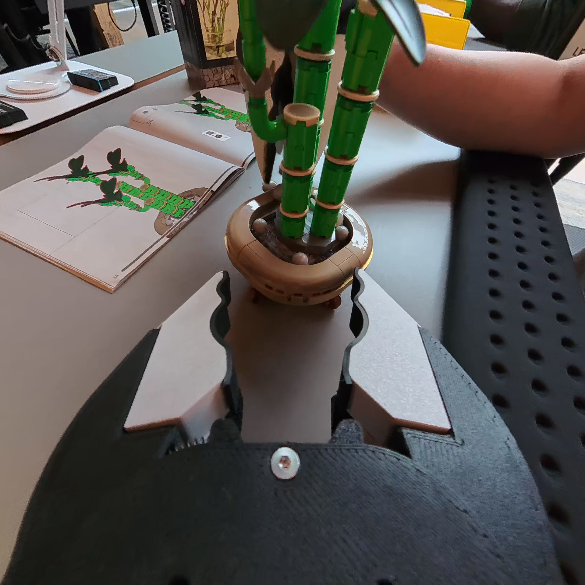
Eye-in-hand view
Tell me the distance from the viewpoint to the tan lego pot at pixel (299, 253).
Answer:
~0.152 m
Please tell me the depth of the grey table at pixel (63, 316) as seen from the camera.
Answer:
~0.176 m
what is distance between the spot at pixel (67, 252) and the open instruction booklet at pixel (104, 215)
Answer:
~0.049 m
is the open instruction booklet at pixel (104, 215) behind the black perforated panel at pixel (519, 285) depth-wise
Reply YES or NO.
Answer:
YES
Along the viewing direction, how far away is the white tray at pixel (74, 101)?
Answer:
~0.346 m
